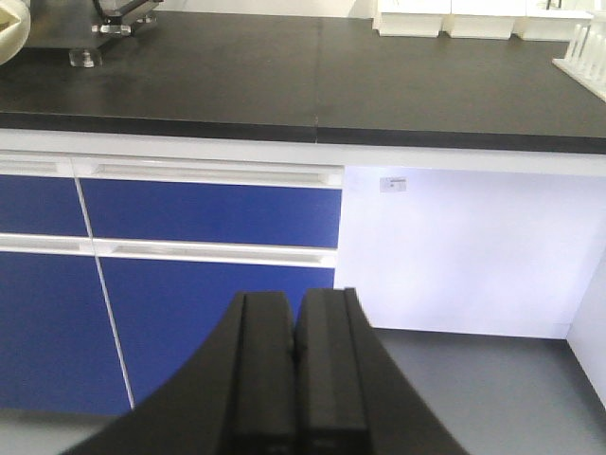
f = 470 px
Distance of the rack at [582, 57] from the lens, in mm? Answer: 807 millimeters
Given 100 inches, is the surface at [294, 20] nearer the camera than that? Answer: Yep
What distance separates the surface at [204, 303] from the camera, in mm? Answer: 805 millimeters
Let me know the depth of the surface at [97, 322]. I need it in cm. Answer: 84 centimeters
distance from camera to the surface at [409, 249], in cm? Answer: 112 centimeters
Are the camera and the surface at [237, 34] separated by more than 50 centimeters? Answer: Yep
